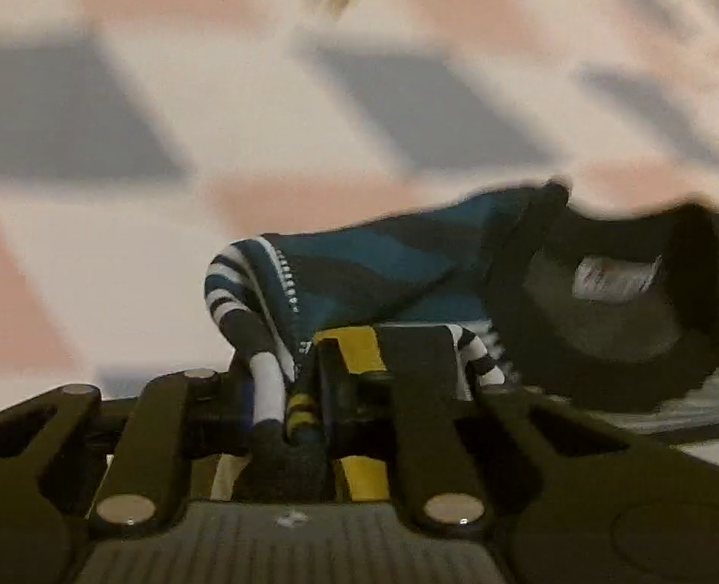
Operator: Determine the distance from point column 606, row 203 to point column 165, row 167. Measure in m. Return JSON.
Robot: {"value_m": 0.325}
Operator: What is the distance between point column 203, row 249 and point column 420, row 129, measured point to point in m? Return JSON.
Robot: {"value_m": 0.181}
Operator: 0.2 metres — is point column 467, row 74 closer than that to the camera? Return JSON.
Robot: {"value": false}
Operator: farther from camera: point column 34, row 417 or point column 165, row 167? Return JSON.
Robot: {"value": "point column 165, row 167"}
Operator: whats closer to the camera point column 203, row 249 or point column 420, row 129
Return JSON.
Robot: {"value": "point column 203, row 249"}
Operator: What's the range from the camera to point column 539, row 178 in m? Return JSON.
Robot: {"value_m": 0.398}
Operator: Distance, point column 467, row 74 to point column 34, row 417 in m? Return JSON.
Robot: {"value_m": 0.417}
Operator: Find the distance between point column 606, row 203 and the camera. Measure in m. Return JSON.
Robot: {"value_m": 0.405}
